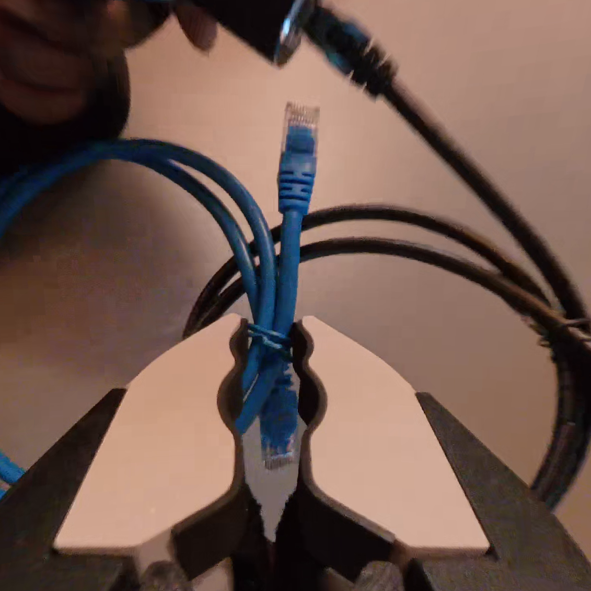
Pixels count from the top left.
the grey table located at (449, 9) z distance from camera (centimetres): 32.3
distance camera to the point at (41, 445) (centimetres): 15.8
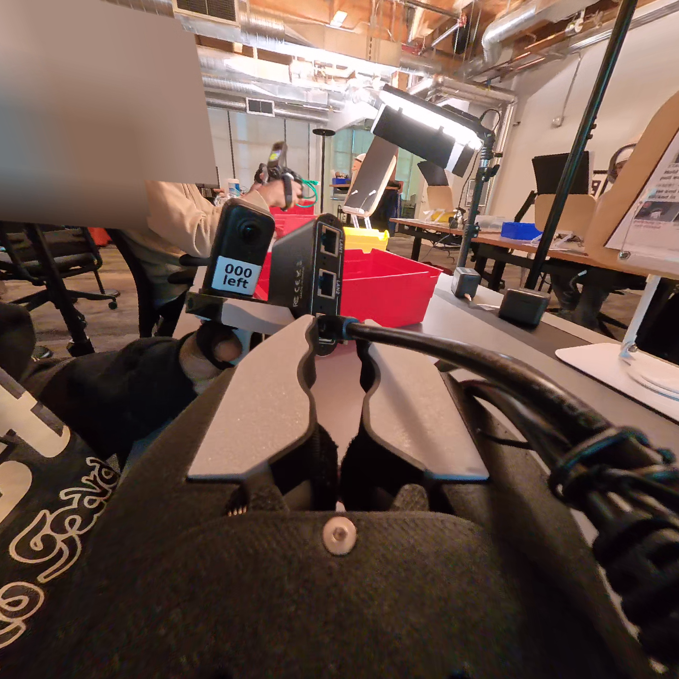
the switch located at (305, 271) z distance from camera (centimetres): 15.5
distance camera to the point at (215, 631) (centimetres): 4.0
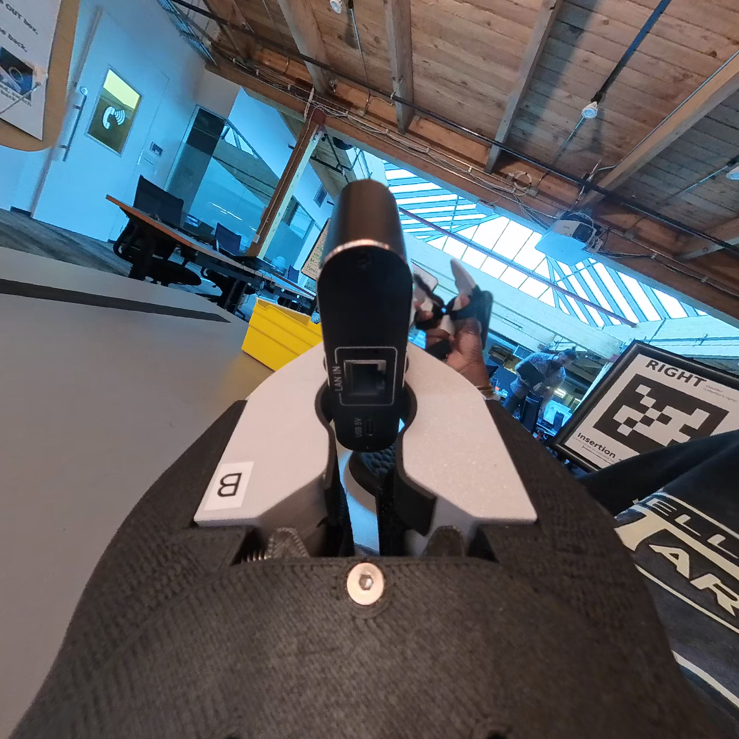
the yellow bin located at (278, 338) z distance from camera (centimetres): 55.1
distance camera to the framed marker sign located at (657, 407) (centimetres): 63.8
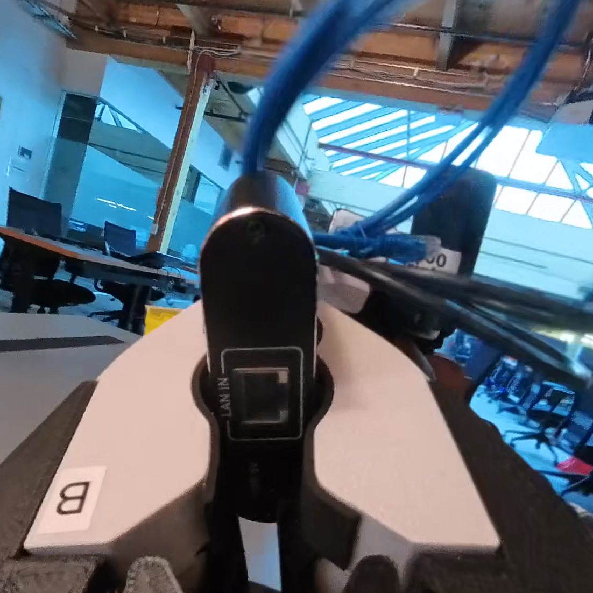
the slim black switch located at (260, 323) z distance from camera (centimetres): 8.3
distance camera to the point at (479, 501) (centimetres): 6.8
